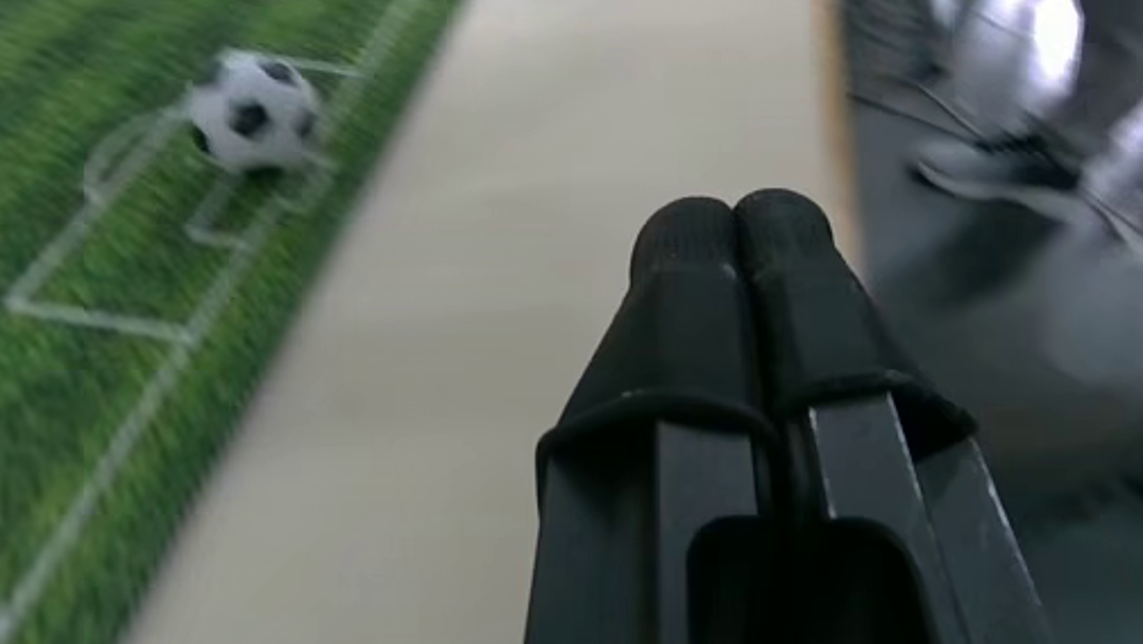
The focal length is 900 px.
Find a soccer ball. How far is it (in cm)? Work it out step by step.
Pixel: (252, 109)
Edge pixels: (187, 111), (318, 111)
Size in pixels = 318 − 187 = 131 px
True size ≈ 2.5 cm
Depth = focal length × true size / size in pixels = 900 × 2.5 / 131 = 17.2 cm
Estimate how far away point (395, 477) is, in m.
0.137
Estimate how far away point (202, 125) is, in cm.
17.6
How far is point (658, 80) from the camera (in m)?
0.226
